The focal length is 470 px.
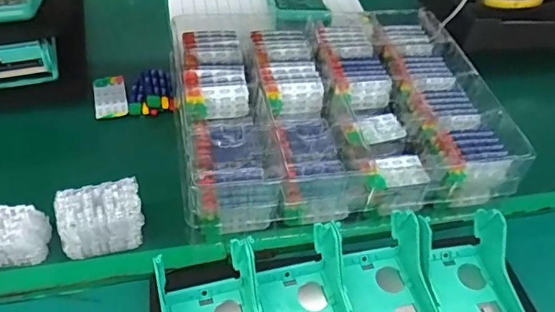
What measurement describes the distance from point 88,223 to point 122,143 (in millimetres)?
206

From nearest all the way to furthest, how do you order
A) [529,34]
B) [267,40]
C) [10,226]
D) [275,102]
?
1. [10,226]
2. [275,102]
3. [267,40]
4. [529,34]

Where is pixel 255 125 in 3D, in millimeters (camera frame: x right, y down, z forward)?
(-24, -33, 515)

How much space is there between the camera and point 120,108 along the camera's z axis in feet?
1.796

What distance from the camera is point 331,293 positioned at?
43.0cm

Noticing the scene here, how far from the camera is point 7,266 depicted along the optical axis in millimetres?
415

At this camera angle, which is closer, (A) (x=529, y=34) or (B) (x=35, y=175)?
(B) (x=35, y=175)

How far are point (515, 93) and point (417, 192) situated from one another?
1.243 feet

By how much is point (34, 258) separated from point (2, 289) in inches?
1.40

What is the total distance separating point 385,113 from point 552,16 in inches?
17.10

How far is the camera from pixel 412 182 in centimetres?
46.8

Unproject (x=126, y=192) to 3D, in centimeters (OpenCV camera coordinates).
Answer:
(-13.0, 3.2, 40.7)

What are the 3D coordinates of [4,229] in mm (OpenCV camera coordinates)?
(-222, 60, 383)

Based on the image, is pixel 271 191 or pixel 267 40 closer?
pixel 271 191

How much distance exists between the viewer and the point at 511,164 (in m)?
0.467

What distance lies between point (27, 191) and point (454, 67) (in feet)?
1.821

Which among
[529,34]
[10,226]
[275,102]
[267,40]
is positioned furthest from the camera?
[529,34]

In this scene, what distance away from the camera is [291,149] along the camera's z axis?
491mm

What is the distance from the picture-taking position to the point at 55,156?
2.016 ft

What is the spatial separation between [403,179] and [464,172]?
5.8 cm

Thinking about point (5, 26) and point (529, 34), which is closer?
point (5, 26)

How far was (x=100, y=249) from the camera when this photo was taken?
42.4 cm

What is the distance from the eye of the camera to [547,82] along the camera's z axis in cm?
72.0
